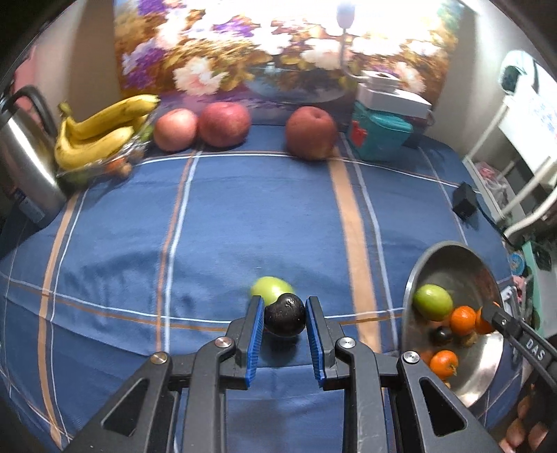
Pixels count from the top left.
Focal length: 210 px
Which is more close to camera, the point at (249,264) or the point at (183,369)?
the point at (183,369)
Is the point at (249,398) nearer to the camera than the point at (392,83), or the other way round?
the point at (249,398)
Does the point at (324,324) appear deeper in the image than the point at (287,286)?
no
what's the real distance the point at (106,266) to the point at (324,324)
9.9 in
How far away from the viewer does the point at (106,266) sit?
7.6 in
